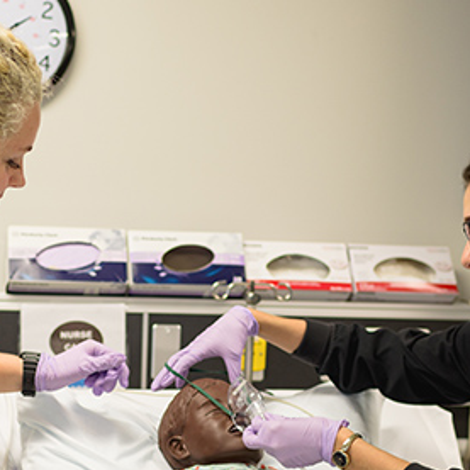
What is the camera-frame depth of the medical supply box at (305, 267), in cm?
249.4
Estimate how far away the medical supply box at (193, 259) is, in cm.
241.4
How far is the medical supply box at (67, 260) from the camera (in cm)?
235.2
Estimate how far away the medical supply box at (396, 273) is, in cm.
253.5
